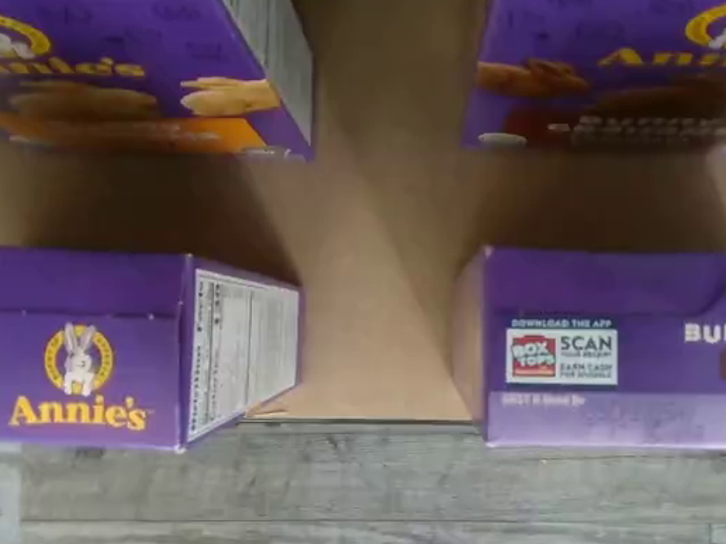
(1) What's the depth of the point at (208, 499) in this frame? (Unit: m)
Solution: ~0.465 m.
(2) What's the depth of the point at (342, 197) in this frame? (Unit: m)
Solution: ~0.398 m.
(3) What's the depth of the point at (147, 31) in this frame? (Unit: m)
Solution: ~0.232 m.
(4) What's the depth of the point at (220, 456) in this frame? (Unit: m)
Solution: ~0.466 m.
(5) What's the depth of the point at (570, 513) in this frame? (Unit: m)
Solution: ~0.452 m.
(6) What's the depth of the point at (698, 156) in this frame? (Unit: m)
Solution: ~0.385 m.
